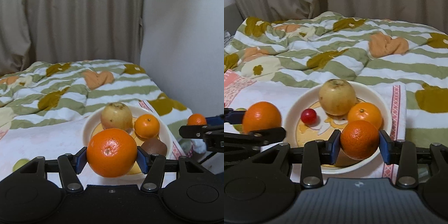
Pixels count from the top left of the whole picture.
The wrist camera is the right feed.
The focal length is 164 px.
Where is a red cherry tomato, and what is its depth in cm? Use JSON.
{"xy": [308, 116], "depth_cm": 29.9}
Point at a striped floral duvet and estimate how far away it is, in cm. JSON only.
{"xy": [345, 54], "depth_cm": 75.7}
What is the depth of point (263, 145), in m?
0.138
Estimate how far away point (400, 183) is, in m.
0.057
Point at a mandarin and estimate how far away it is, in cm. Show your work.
Pixel: (365, 114)
Opposite edges: (349, 110), (383, 118)
Size in pixels = √((383 - 349)² + (118 - 110)²) = 35 px
Physical size ≈ 5.8 cm
Distance = focal length × physical size / size in pixels = 164 × 5.8 / 35 = 27.2 cm
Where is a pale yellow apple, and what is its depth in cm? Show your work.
Pixel: (336, 97)
Opposite edges: (324, 111), (349, 83)
Size in pixels = √((349 - 324)² + (111 - 83)²) = 38 px
Physical size ≈ 7.1 cm
Distance = focal length × physical size / size in pixels = 164 × 7.1 / 38 = 30.6 cm
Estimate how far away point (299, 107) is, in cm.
32.4
